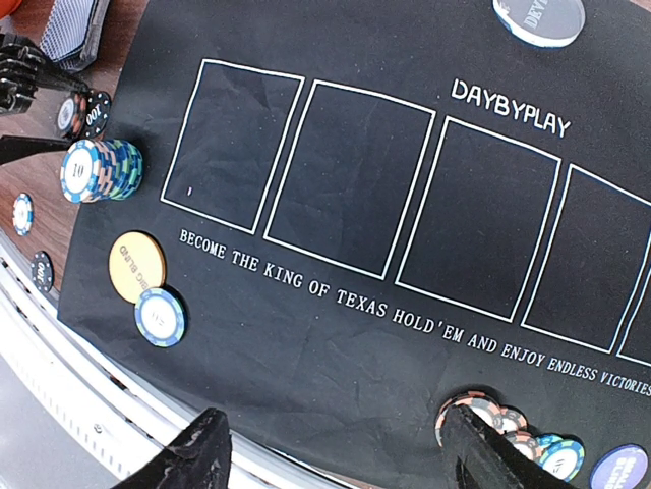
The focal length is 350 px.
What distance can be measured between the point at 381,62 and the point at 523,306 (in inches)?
6.19

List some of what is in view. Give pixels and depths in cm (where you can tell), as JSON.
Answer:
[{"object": "silver disc", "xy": [539, 15], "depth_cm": 15.2}, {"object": "purple disc", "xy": [620, 470]}, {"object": "blue chip", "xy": [159, 317], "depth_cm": 20.3}]

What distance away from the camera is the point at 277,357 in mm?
194

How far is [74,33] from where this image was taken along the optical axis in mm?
190

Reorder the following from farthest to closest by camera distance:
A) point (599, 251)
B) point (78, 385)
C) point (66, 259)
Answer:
1. point (78, 385)
2. point (66, 259)
3. point (599, 251)

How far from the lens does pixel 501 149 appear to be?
16.8 centimetres

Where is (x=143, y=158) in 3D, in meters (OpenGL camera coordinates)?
(-0.127, 0.056, -0.208)

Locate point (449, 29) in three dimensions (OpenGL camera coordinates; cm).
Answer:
(7.0, 12.4, -16.9)

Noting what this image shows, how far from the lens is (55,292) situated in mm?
235

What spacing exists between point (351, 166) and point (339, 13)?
98 mm

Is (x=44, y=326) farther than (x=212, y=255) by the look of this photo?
Yes

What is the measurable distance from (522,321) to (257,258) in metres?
0.154

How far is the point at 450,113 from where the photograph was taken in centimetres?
17.2

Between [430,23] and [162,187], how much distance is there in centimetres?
19.5

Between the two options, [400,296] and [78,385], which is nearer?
[400,296]

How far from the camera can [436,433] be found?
0.174m

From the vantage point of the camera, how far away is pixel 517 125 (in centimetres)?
16.5

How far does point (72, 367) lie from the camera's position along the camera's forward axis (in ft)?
0.769
